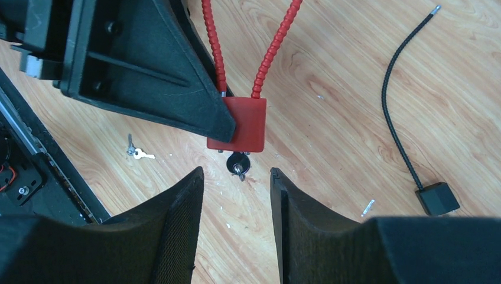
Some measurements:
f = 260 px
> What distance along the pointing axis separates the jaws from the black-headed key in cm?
around 1.0 cm
